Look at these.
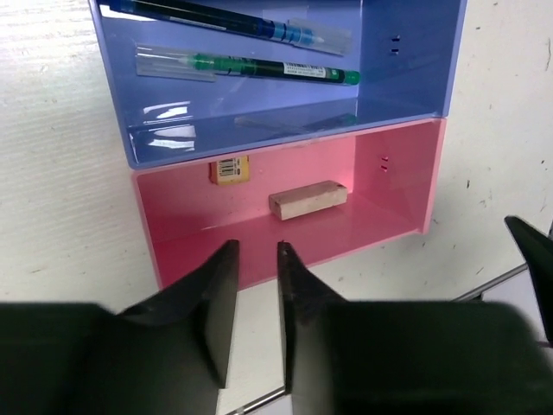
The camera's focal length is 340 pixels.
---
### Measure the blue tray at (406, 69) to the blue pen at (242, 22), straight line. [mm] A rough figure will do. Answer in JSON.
{"result_mm": 99}

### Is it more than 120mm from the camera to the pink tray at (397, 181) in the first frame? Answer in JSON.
{"result": true}

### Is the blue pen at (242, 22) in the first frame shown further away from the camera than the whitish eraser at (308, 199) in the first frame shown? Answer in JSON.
{"result": false}

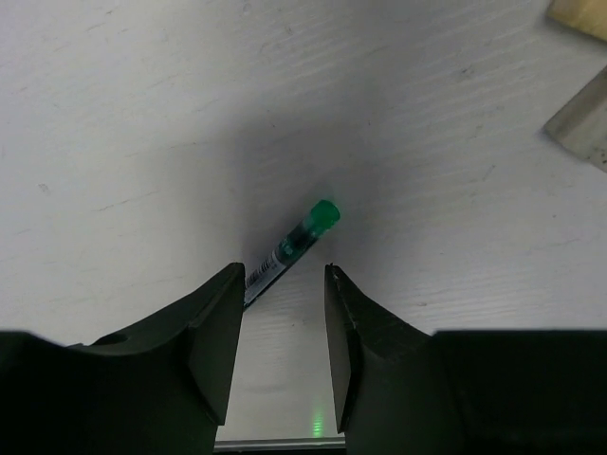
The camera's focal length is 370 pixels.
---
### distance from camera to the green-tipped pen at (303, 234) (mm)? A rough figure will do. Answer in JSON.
{"result_mm": 135}

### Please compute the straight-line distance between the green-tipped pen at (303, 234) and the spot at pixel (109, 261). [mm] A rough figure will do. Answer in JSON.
{"result_mm": 95}

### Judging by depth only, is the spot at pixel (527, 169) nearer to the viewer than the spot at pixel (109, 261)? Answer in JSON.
{"result": true}

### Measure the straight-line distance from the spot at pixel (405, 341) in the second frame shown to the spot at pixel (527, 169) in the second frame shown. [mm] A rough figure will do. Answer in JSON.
{"result_mm": 77}

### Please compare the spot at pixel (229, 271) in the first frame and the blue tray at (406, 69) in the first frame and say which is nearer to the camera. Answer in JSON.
{"result": "spot at pixel (229, 271) in the first frame"}

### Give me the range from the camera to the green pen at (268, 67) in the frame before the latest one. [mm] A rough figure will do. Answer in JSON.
{"result_mm": 198}

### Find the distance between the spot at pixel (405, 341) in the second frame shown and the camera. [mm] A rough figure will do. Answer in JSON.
{"result_mm": 73}

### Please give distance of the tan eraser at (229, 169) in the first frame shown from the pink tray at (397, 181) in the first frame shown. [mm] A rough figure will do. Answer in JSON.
{"result_mm": 112}

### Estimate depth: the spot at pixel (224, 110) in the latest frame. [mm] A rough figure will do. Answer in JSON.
{"result_mm": 115}

